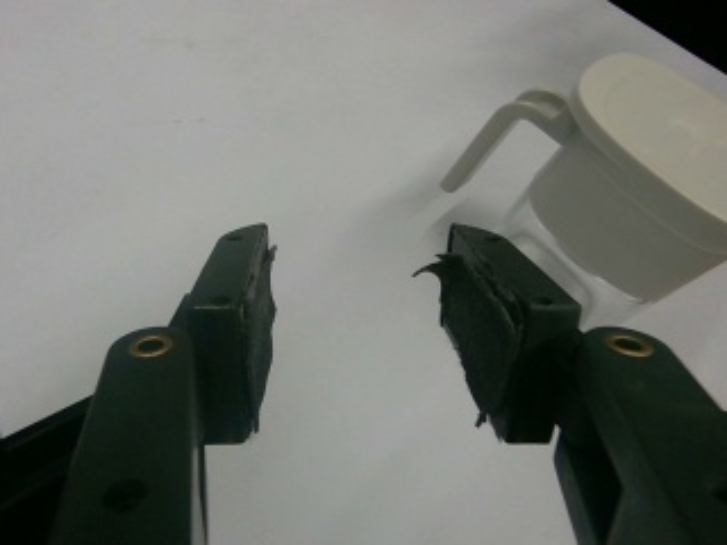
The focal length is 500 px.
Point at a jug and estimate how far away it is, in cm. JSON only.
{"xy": [659, 189], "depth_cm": 16.7}
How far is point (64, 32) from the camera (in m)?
0.298
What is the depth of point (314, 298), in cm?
24.2
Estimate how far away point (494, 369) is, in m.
0.085
